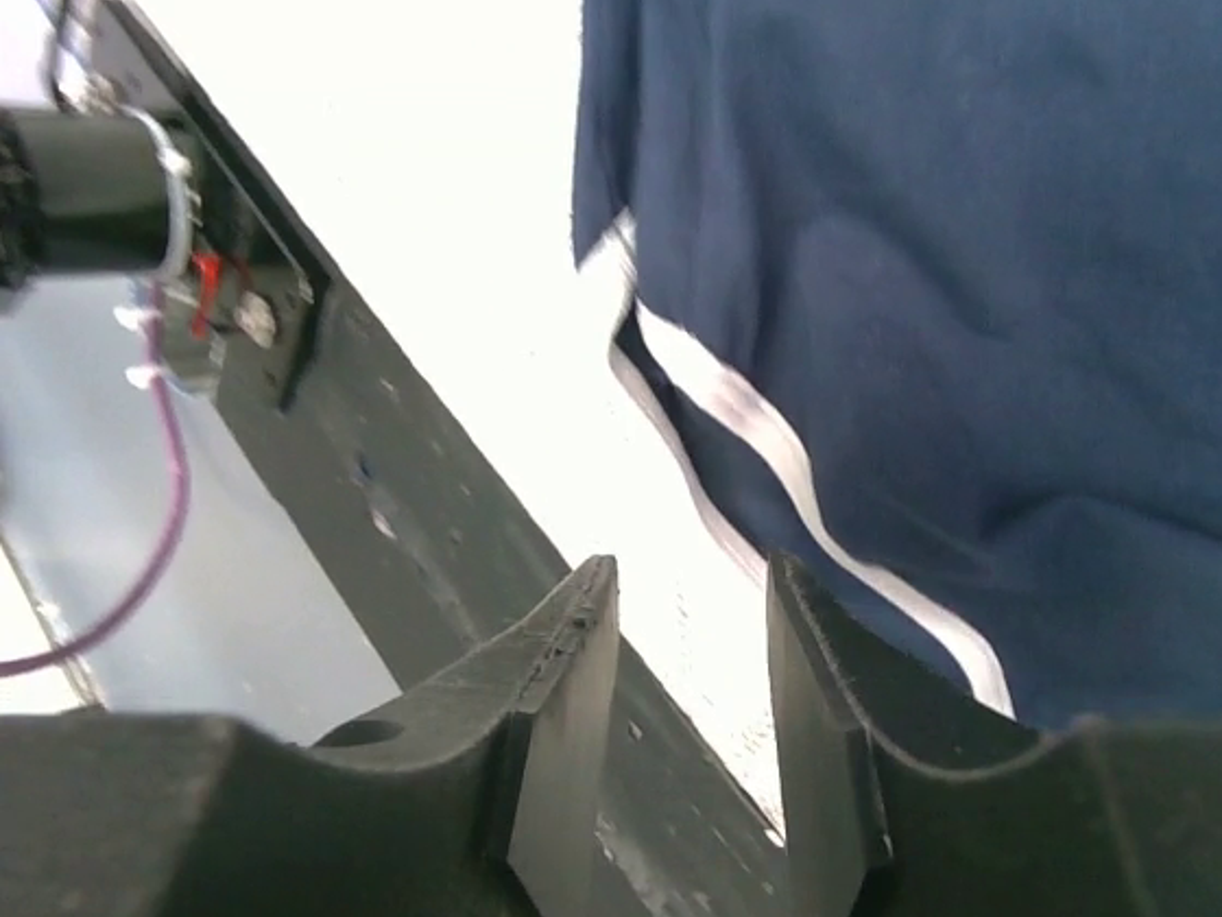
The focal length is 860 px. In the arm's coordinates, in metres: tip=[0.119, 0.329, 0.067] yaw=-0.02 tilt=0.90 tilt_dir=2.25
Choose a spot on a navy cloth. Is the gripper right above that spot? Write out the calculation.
Navy cloth: at (1026, 204)
Going straight down, the gripper lands at: (829, 515)
Offset right in the image ≈ 0.039 m
Offset up in the image ≈ 0.062 m
Image right, in the arm's axes = (cos(yaw), sin(yaw)) = (cos(-0.02), sin(-0.02)) = (1.000, -0.020)
Image up, in the arm's axes = (-sin(yaw), cos(yaw)) = (0.020, 1.000)
Move = offset right × image right + offset up × image up = 0.039 × (1.000, -0.020) + 0.062 × (0.020, 1.000) = (0.040, 0.061) m
Target = tip + move = (0.119, 0.329) + (0.040, 0.061) = (0.159, 0.390) m
Distance to move = √(0.040² + 0.061²) = 0.073 m
Lined up (within 0.02 m)? 0.073 ≥ 0.02, so no
